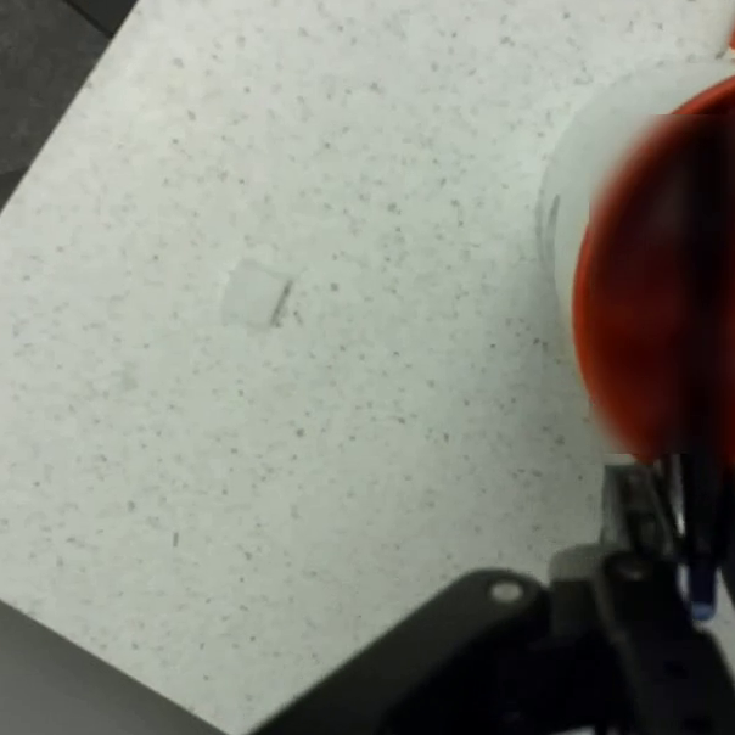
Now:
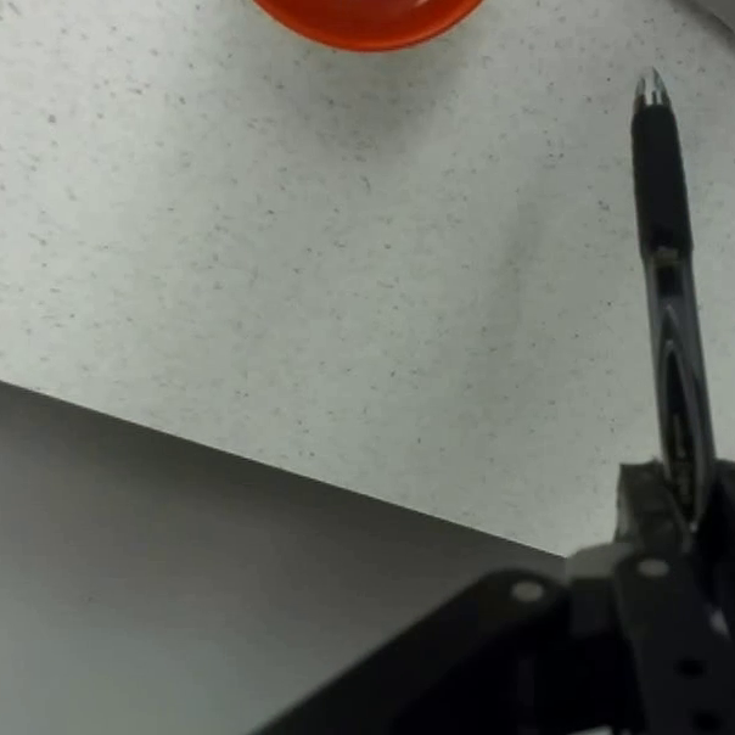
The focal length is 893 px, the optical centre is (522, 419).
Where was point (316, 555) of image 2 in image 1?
out of view
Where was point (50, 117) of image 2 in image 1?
[299, 430]
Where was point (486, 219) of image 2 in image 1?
out of view
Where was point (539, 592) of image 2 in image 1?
on the gripper
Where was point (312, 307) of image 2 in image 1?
hidden
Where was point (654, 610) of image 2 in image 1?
on the gripper
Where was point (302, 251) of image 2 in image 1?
hidden
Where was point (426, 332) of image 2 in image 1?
out of view
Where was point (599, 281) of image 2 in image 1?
out of view
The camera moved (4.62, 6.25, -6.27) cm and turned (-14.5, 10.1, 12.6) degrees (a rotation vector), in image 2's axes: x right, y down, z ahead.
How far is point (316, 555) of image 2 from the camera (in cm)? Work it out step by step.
In image 1: out of view, so can't triangulate
Estimated depth ≈ 46.6 cm
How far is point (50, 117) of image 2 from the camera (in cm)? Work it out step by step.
In image 1: (299, 430)
Lens distortion: small
Corrected for the turn = (299, 430) rotated by (14.5, -10.1, -12.6) degrees = (98, 266)
Parallax in y = 266 − 117 = 149 px
Pixels from centre = 266 − 419 = -153 px
Depth = (focal length × move down − pixels from centre × move ahead) / parallax = (893 × 6.25 − (-153) × (-6.27)) / 149 = (5581.25 − 959.31) / 149 = 4621.94 / 149 = 31.0 cm
